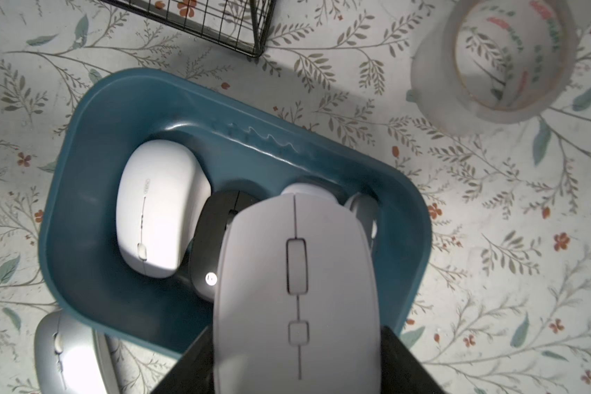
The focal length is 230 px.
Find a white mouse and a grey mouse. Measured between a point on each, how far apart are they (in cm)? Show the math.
White mouse: pixel (165, 186), depth ≈ 18.0 cm
Grey mouse: pixel (72, 355), depth ≈ 20.2 cm
Offset across the image ≈ 16.3 cm
Depth offset = 20.2 - 18.0 = 2.2 cm
Distance = √(offset across the image² + depth offset²) = √(16.3² + 2.2²) = 16.4 cm
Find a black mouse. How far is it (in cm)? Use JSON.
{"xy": [228, 202], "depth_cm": 19.4}
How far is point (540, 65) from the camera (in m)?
0.181
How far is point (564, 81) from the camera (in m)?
0.168
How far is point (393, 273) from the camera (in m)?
0.181
